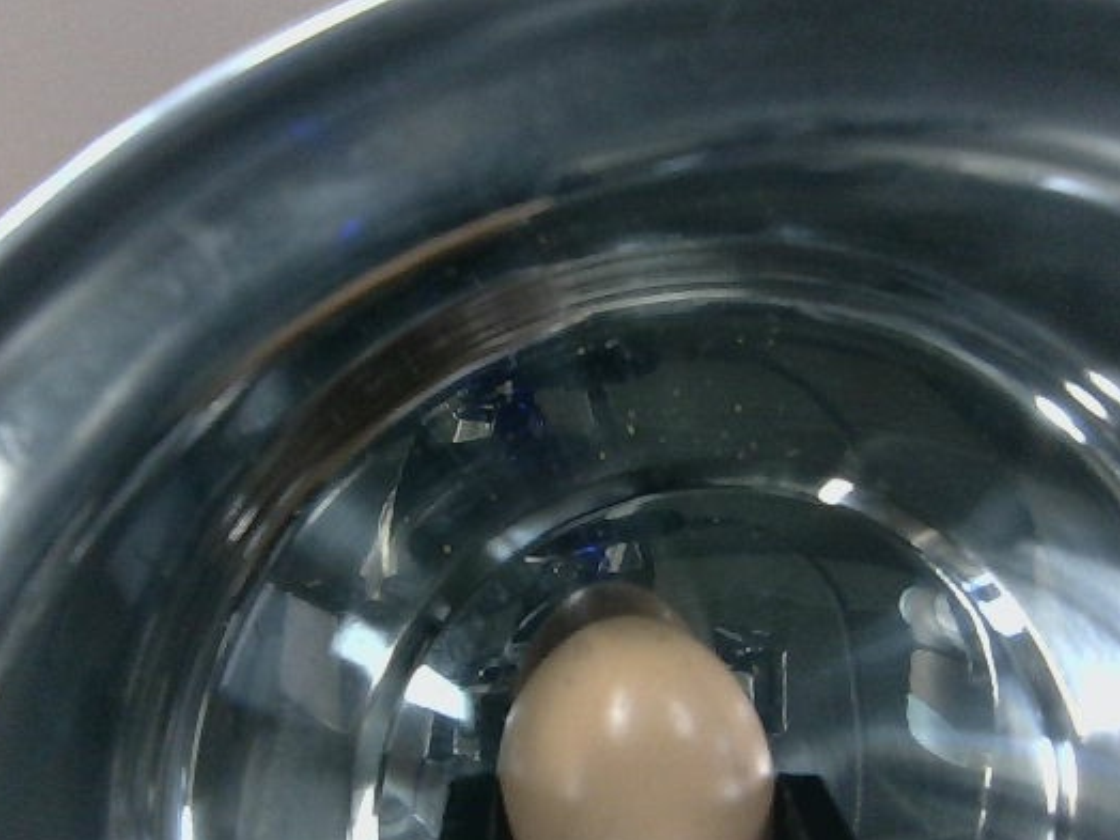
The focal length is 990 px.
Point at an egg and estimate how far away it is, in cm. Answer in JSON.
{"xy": [631, 764], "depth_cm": 13.7}
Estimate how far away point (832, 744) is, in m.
0.179
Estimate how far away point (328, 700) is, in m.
0.164
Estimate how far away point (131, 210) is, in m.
0.089
